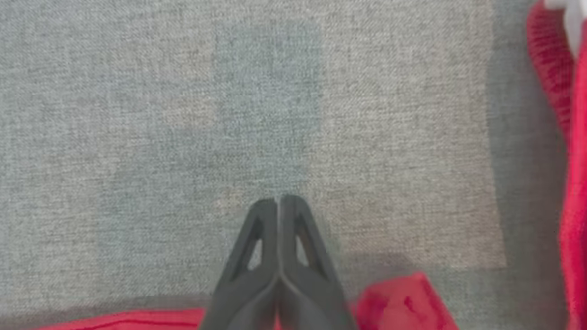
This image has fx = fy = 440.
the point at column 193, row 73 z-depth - 5.4 inches
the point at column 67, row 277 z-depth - 5.6 inches
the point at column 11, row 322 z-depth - 5.6 inches
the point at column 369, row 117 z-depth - 5.5 inches
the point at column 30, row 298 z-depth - 5.6 inches
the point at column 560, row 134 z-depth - 5.4 inches
